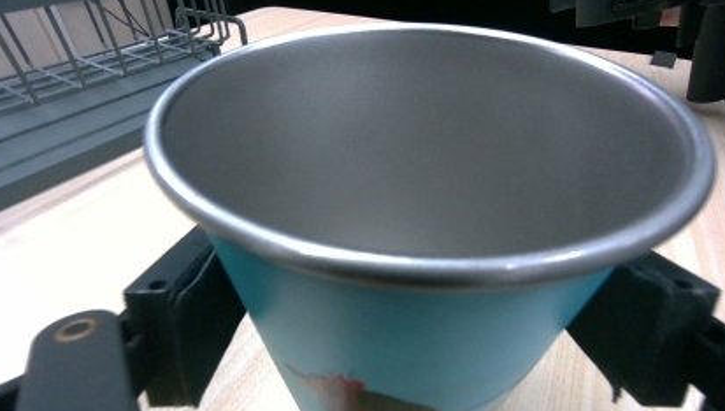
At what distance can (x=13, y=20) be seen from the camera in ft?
4.254

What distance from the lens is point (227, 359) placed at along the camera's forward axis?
14.7 cm

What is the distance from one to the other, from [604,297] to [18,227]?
0.882 ft

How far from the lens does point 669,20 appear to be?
28.4 centimetres

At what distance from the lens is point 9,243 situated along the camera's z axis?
0.197 m

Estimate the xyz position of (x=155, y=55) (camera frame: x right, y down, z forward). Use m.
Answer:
(-0.173, -0.126, 0.318)

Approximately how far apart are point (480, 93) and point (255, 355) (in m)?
0.123

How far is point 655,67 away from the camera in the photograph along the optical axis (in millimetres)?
382

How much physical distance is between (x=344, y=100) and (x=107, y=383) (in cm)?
7.6

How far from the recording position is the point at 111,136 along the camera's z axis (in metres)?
0.258

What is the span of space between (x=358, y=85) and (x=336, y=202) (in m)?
0.033

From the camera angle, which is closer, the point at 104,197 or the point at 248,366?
the point at 248,366

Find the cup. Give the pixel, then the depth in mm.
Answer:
[415, 169], 111 mm

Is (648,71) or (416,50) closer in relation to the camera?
(416,50)

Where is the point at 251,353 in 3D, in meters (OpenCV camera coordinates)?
(-0.043, 0.058, 0.148)

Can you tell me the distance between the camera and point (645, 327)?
6.6 centimetres

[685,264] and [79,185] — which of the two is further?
[79,185]

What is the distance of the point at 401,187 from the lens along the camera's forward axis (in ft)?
0.375
